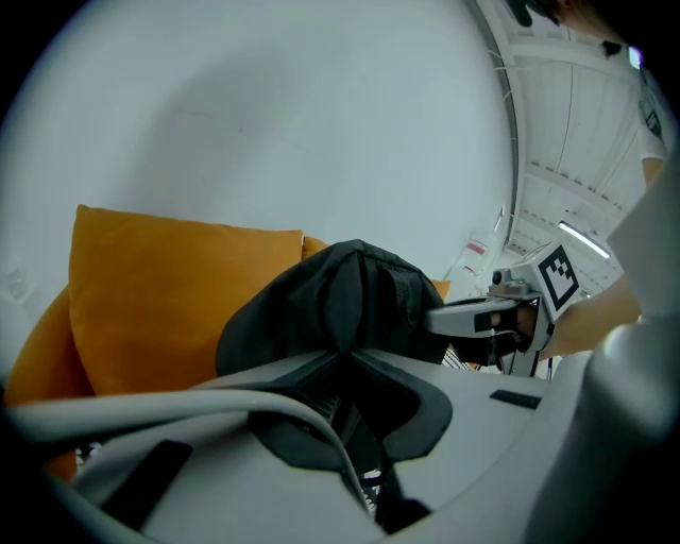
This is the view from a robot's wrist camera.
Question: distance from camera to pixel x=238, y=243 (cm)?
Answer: 24.6 centimeters

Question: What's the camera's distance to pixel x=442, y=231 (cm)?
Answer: 86.1 centimeters

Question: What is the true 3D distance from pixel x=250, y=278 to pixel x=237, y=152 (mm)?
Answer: 272 millimeters

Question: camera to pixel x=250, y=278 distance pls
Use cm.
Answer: 25.2 centimeters

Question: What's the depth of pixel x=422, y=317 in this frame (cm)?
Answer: 15.9 centimeters

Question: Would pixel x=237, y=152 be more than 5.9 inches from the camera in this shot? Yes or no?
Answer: Yes

